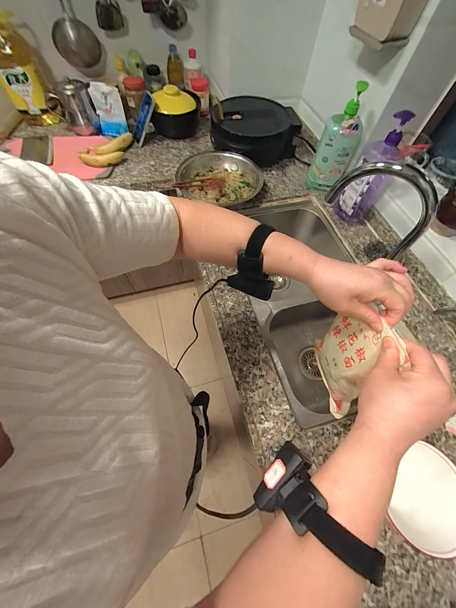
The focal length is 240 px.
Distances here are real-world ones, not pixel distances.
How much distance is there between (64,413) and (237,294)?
1.635 ft

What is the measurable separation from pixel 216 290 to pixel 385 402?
0.475 metres

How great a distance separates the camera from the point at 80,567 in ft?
0.446

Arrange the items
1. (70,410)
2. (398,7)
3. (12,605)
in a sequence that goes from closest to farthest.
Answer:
1. (12,605)
2. (70,410)
3. (398,7)

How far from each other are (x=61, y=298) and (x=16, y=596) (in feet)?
0.539

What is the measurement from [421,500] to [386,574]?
0.136 metres

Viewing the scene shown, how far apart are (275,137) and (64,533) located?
103.0cm

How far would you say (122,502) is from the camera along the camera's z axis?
0.576 feet

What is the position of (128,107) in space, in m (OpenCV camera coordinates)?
(-0.429, -0.848, 1.020)

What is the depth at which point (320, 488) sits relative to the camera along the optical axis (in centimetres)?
21.1

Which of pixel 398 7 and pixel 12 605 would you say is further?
pixel 398 7

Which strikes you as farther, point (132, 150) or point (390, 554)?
point (132, 150)

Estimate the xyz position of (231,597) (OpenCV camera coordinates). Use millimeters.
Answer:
(2, 225, 182)

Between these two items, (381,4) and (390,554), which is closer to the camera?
(390,554)

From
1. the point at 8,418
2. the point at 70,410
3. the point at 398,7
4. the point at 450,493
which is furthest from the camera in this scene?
the point at 398,7

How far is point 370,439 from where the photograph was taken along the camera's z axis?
0.217 metres

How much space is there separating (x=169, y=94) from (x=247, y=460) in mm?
1620

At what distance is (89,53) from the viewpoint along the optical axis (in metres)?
0.962

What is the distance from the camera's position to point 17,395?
0.152 metres

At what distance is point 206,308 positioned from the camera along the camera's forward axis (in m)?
1.372

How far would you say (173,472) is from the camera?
273 millimetres

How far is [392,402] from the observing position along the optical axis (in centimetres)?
22.8

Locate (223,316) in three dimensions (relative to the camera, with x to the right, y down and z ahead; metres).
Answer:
(-0.011, 0.033, 0.607)
